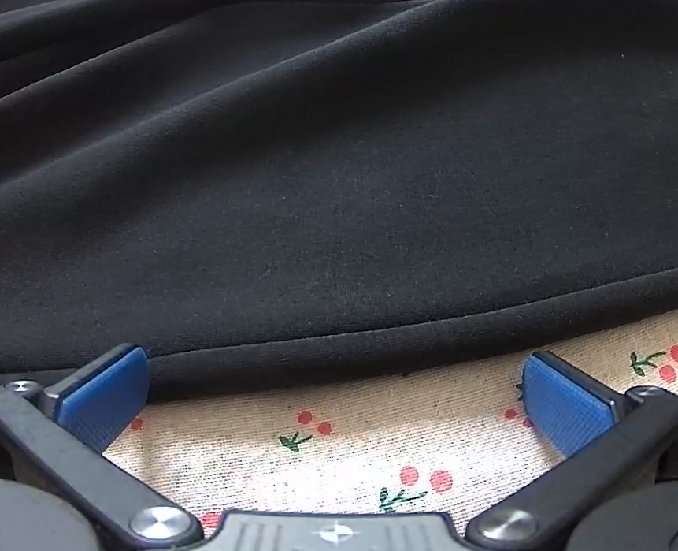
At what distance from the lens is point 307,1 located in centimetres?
25.8

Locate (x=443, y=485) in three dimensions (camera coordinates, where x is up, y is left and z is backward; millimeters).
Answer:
(-50, -25, -133)

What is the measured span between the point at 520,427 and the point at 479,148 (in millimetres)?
101

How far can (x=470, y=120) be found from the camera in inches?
8.10

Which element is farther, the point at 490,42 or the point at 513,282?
the point at 490,42

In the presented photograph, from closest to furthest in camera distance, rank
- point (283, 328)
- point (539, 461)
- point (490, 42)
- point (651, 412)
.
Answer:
point (651, 412) → point (539, 461) → point (283, 328) → point (490, 42)

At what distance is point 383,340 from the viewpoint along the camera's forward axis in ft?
0.494

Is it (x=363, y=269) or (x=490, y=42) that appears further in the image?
(x=490, y=42)

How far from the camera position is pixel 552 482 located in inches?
2.64

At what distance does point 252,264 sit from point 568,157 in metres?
0.113

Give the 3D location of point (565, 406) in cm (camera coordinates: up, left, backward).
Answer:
(-2.7, -4.5, -10.8)

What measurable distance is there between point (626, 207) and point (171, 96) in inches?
7.08

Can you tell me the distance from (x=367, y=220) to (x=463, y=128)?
0.055 m

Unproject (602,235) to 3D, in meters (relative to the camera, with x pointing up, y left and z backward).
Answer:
(0.011, -0.082, -0.169)

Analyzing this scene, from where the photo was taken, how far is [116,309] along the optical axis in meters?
0.169

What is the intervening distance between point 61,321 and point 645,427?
0.159 m

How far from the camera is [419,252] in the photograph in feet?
0.569

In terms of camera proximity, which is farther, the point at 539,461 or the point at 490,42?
the point at 490,42

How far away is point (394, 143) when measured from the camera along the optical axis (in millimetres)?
202

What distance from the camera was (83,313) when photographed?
0.554 ft

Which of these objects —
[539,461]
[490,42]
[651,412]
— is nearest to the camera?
[651,412]

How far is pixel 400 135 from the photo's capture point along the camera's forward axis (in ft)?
0.671

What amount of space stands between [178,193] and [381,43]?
98 mm
